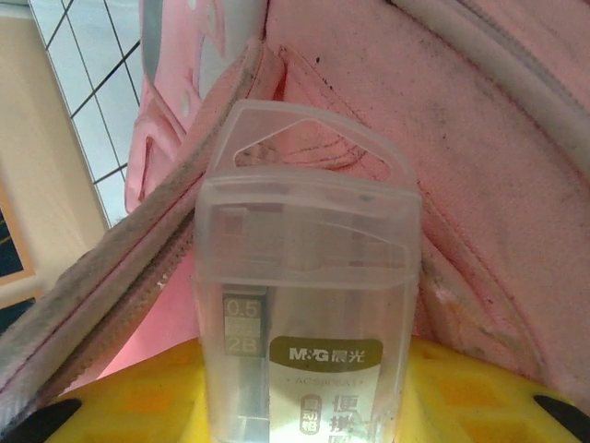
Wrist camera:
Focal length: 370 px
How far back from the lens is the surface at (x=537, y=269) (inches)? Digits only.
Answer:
2.8
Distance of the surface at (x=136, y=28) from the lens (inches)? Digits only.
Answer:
14.1
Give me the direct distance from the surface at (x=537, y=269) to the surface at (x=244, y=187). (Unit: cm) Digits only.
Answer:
6.1
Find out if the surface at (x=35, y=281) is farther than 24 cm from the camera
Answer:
yes
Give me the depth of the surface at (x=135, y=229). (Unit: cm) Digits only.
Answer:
8.7
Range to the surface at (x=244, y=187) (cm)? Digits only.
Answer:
7.7
